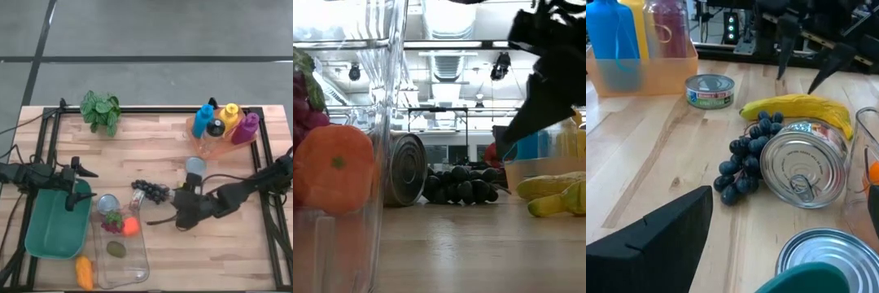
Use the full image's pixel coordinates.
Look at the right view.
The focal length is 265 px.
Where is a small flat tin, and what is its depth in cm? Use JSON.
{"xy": [709, 89], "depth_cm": 44.6}
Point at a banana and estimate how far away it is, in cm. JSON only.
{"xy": [799, 106], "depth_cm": 43.7}
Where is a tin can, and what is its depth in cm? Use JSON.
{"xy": [806, 165], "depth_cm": 24.8}
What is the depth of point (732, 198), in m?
0.27
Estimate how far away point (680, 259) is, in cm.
7.7
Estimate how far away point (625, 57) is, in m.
0.44
